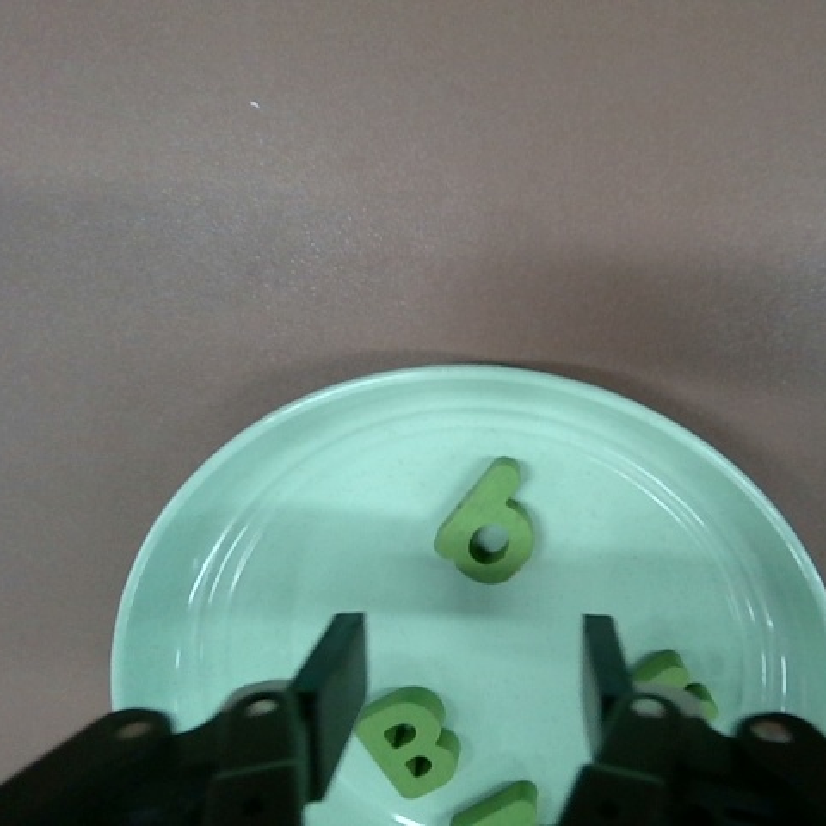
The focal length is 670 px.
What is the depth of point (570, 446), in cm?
18.3
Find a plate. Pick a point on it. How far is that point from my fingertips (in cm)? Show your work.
Where the fingertips would meet: pixel (471, 672), depth ≈ 16.4 cm
Plate: pixel (310, 520), depth ≈ 19.3 cm
Ahead = object depth - fingertip depth = 19.3 - 16.4 = 2.9 cm
Right of the fingertips ≈ -4.8 cm
Down from the fingertips ≈ -3.3 cm
Straight-line distance = √(ahead² + right² + down²) = √(2.9² + (-4.8)² + (-3.3)²) = 6.5 cm
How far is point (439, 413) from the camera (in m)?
0.180
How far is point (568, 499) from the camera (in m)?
0.189
